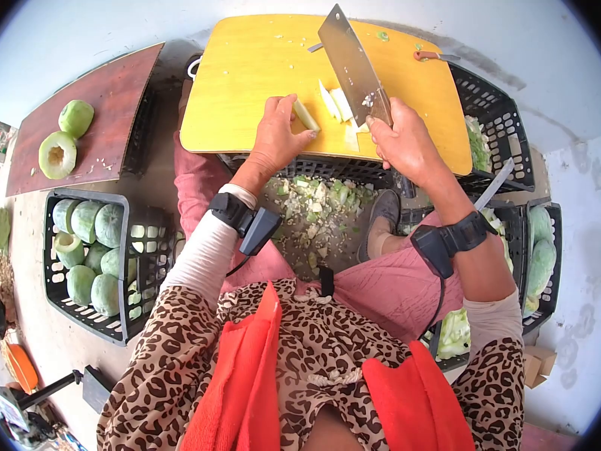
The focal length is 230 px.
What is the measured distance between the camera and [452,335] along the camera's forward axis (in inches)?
18.48

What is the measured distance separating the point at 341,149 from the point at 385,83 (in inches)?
7.67

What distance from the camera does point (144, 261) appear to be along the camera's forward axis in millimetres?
494

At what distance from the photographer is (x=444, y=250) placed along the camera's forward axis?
233 mm

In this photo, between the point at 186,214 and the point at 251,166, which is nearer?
the point at 251,166

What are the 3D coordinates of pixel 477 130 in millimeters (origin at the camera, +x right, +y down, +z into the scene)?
(731, -396, 683)

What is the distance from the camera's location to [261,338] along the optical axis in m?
0.179

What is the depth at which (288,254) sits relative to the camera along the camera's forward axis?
66.7 cm

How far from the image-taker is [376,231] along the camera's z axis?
59.9cm

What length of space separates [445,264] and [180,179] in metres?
0.542

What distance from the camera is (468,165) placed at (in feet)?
1.278

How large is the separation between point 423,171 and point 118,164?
0.542 metres

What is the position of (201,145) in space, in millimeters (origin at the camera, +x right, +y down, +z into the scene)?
(-176, -145, 370)

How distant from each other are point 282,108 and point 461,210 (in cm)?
27.6

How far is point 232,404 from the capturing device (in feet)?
0.375

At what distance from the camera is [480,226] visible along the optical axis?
0.199m

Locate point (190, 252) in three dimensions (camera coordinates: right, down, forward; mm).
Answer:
(-138, 33, 266)

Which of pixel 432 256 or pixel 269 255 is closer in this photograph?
pixel 432 256

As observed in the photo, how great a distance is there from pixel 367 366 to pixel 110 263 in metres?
0.725

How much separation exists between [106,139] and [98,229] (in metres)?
0.256

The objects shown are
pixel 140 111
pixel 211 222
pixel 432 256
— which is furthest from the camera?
pixel 140 111

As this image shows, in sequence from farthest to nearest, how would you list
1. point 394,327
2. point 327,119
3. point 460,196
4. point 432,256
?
point 327,119 > point 394,327 > point 432,256 > point 460,196

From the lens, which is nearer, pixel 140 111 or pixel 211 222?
pixel 211 222
